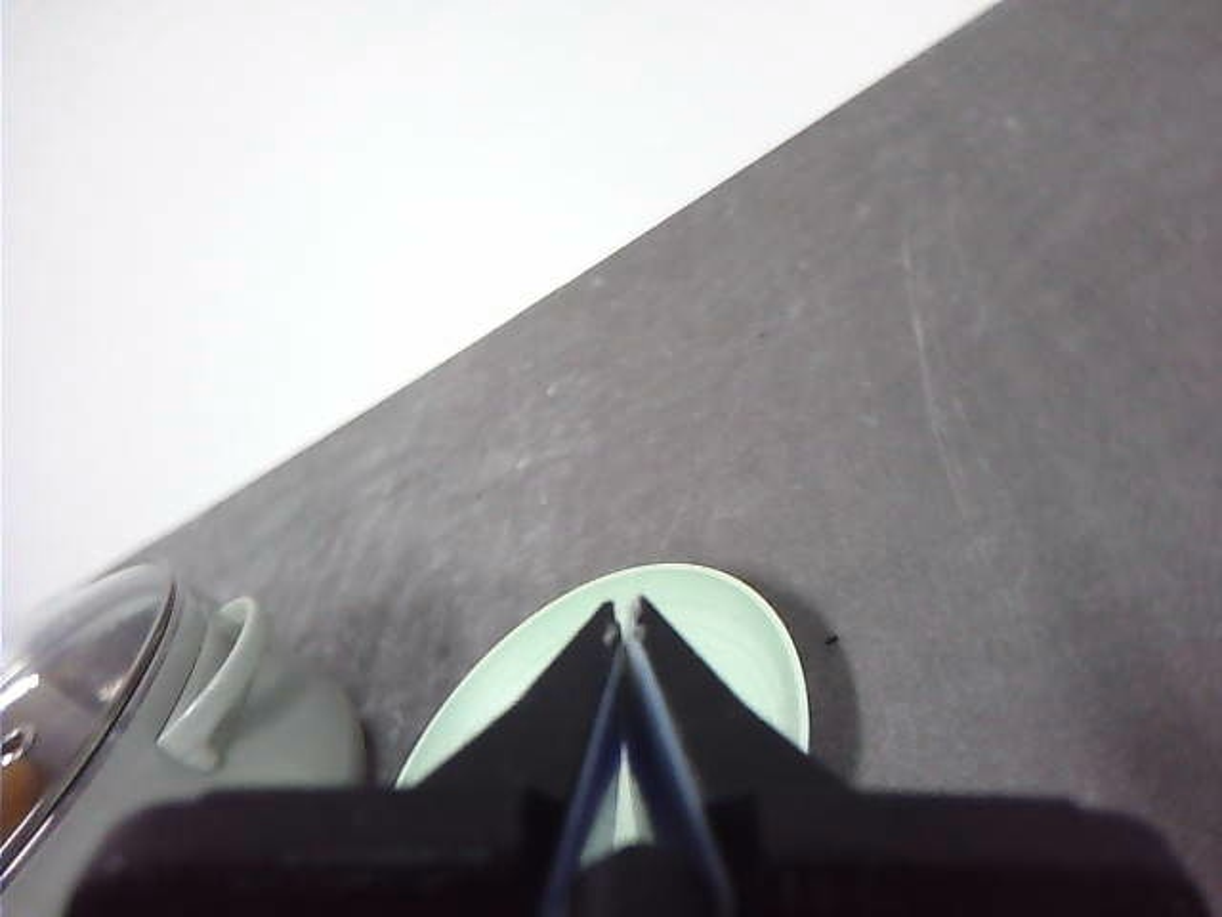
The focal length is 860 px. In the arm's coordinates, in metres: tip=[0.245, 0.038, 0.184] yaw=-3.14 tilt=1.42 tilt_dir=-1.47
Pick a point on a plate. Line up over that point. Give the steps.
Plate: pixel (736, 640)
Going straight down, the gripper lands: below the image
Error right in the image ≈ -0.039 m
Error up in the image ≈ 0.154 m
Image right, in the arm's axes = (cos(yaw), sin(yaw)) = (cos(-3.14), sin(-3.14)) = (-1.000, -0.002)
Image up, in the arm's axes = (-sin(yaw), cos(yaw)) = (0.002, -1.000)
Move = error right × image right + error up × image up = -0.039 × (-1.000, -0.002) + 0.154 × (0.002, -1.000) = (0.039, -0.154) m
New position = tip + move = (0.245, 0.038) + (0.039, -0.154) = (0.284, -0.116) m
Distance to move = √(0.039² + (-0.154)²) = 0.159 m
Lined up to begin with (within 0.02 m)? 0.159 ≥ 0.02, so no
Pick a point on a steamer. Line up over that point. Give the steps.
Steamer: pixel (251, 717)
Going straight down, the gripper lands: below the image
Error right in the image ≈ -0.224 m
Error up in the image ≈ 0.143 m
Image right, in the arm's axes = (cos(yaw), sin(yaw)) = (cos(-3.14), sin(-3.14)) = (-1.000, -0.002)
Image up, in the arm's axes = (-sin(yaw), cos(yaw)) = (0.002, -1.000)
Move = error right × image right + error up × image up = -0.224 × (-1.000, -0.002) + 0.143 × (0.002, -1.000) = (0.224, -0.143) m
New position = tip + move = (0.245, 0.038) + (0.224, -0.143) = (0.469, -0.105) m
Distance to move = √(0.224² + (-0.143)²) = 0.266 m
Lined up to begin with (within 0.02 m)? 0.266 ≥ 0.02, so no
